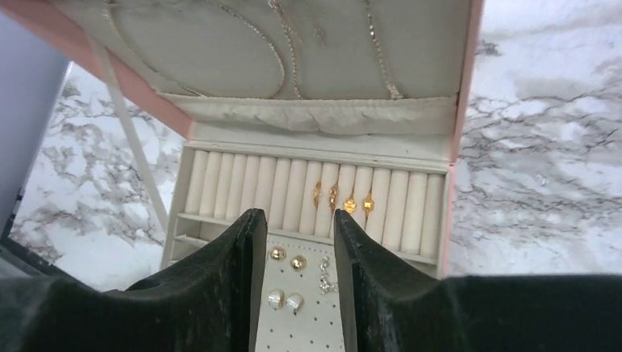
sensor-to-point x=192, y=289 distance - 6.8 cm
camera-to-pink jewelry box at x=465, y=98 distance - 17.9 cm
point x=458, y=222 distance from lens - 30.4 cm
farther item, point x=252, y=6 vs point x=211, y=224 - point x=211, y=224
